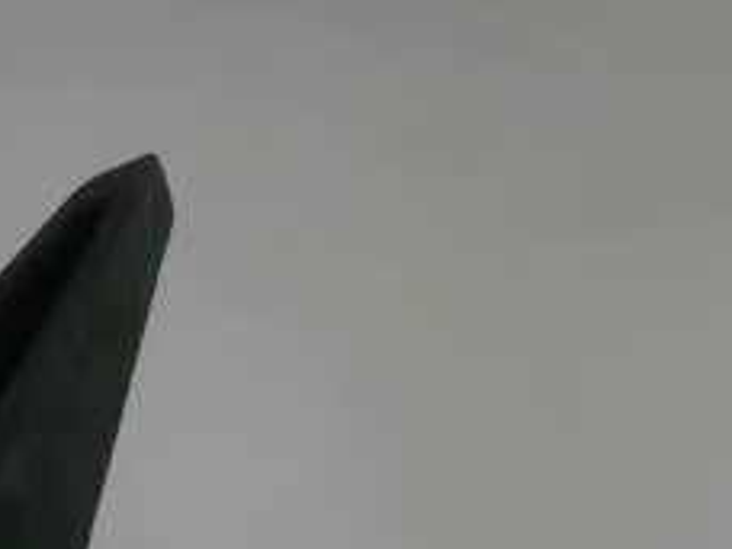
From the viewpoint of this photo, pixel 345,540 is 256mm away.
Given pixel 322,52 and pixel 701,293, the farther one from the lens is pixel 322,52.
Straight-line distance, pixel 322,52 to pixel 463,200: 102mm.
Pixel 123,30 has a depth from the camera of 426mm.
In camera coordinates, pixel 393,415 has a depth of 280mm.
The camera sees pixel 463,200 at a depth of 338mm.
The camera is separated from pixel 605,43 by 396mm.
